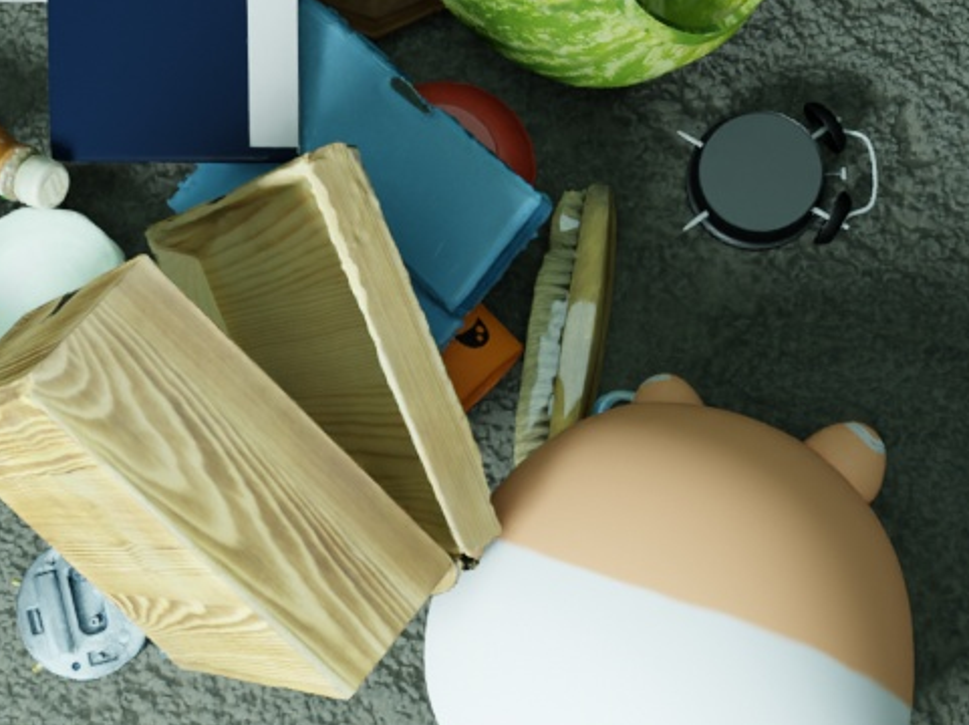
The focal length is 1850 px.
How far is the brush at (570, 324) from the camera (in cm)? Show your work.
Opposite edges: (584, 188), (545, 441)
Actual span across the view ≈ 16.1 cm
Span in pixels = √((584 - 545)² + (441 - 188)²) = 256 px
Distance from the camera = focal length · actual span / span in pixels = 1850 · 16.1 / 256 = 116.3 cm
